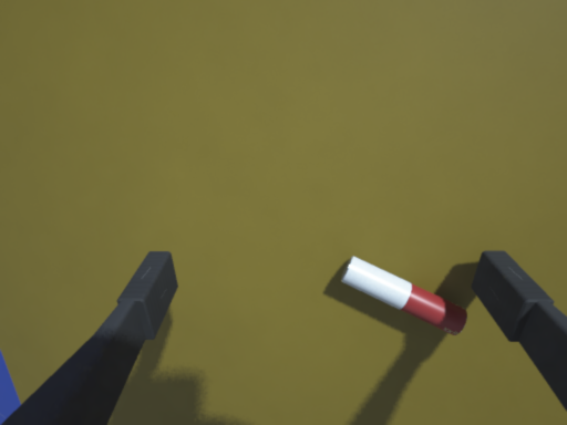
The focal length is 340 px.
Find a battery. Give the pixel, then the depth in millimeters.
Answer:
(404, 296), 118 millimeters

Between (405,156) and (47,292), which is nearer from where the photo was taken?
(405,156)

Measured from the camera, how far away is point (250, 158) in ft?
0.42

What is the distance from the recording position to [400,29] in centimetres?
10.0

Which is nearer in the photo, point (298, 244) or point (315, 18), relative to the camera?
point (315, 18)

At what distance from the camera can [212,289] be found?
156 millimetres

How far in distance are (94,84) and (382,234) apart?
128 millimetres

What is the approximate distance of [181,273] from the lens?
0.16m

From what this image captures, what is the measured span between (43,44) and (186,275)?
112 millimetres

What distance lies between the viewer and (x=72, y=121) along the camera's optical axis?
146mm

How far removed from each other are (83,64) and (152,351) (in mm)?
144

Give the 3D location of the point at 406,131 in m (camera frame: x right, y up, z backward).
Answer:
(0.040, 0.026, -0.109)

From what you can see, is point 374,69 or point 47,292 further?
point 47,292

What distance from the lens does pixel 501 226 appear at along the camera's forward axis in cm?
11.1

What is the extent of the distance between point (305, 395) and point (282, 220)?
3.57 inches

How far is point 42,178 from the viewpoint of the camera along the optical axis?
0.16 meters

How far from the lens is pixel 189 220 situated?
146 millimetres

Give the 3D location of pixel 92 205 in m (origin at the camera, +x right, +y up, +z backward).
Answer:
(-0.090, 0.003, -0.159)
